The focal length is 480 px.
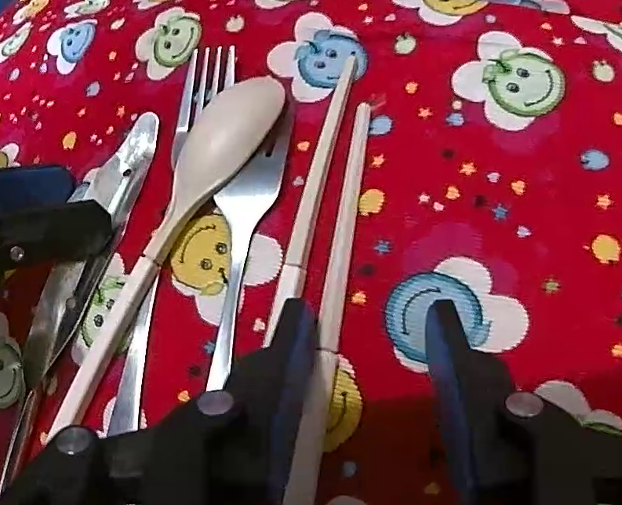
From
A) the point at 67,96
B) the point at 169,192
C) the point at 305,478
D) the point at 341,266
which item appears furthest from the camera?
the point at 67,96

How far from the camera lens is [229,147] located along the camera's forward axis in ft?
0.52

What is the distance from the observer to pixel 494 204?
137 millimetres

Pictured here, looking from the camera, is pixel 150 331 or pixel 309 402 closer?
pixel 309 402

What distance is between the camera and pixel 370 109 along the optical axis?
16.4cm

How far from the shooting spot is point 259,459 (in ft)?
0.24

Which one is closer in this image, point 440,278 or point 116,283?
point 440,278

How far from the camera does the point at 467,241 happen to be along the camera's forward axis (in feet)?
0.44

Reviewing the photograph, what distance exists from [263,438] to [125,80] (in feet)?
0.62

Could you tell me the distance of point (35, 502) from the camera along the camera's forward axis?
2.29 inches

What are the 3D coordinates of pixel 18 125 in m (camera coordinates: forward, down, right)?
(0.218, -0.062, -0.160)

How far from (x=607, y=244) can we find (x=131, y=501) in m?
0.13

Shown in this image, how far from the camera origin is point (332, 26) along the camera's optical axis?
17.9cm

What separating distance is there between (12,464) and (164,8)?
0.21m

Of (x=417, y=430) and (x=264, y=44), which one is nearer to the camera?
(x=417, y=430)

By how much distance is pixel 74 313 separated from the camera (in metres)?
0.16

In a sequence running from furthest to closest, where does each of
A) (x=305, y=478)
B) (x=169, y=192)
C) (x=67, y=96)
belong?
(x=67, y=96) > (x=169, y=192) > (x=305, y=478)

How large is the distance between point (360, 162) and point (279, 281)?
0.152ft

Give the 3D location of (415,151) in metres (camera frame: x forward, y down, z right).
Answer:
(0.152, -0.033, 0.034)

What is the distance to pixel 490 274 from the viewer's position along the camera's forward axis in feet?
0.42

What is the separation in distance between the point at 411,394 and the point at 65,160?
17.7 centimetres

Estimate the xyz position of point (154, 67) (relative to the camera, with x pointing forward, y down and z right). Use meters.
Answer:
(0.199, -0.081, -0.073)

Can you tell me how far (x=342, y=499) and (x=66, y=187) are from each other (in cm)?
15.8
